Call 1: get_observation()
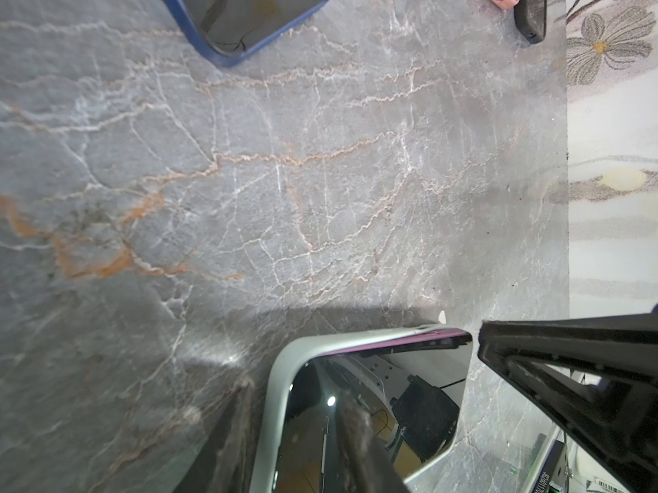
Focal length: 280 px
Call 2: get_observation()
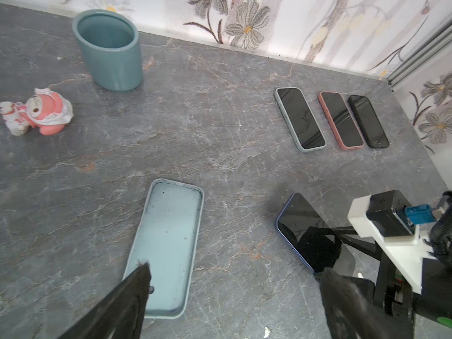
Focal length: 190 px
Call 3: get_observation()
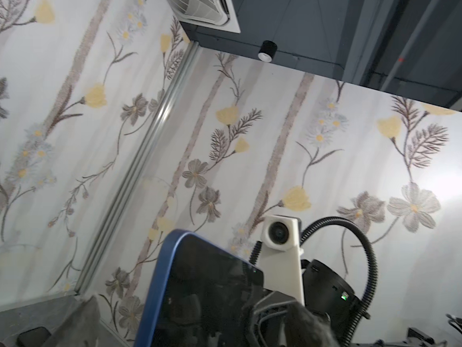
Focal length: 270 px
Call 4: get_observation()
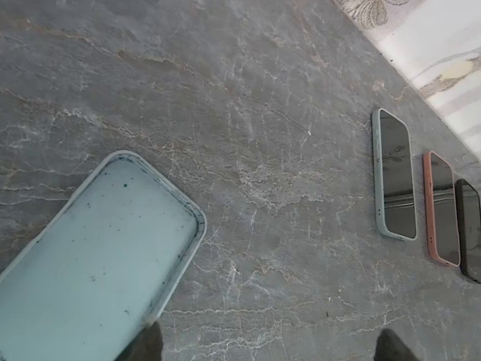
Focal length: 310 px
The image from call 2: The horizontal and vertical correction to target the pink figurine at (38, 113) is 22.9 centimeters left and 4.1 centimeters up.
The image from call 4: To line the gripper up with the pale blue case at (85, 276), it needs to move 9.6 centimeters left.
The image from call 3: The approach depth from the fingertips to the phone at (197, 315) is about 2.0 centimeters.
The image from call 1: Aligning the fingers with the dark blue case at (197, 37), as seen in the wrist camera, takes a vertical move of 10.2 centimeters up.
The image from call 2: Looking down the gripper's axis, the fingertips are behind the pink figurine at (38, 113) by 16.7 centimeters.
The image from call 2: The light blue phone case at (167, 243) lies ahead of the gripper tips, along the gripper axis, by 11.7 centimeters.
